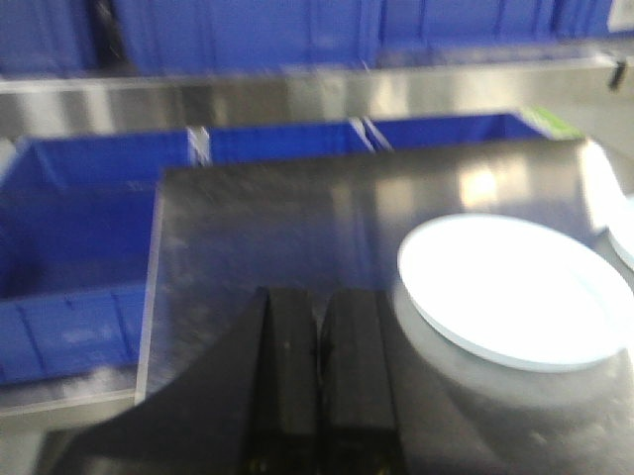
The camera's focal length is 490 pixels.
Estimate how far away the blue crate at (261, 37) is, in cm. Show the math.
Real size ≈ 32.1 cm
Edges: (124, 37), (377, 37)
Apparent size = 377 - 124 = 253 px
Depth = focal length × real size / apparent size = 490 × 32.1 / 253 = 62.2 cm
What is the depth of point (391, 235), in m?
0.489
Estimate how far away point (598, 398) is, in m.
0.326
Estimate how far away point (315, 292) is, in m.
0.412
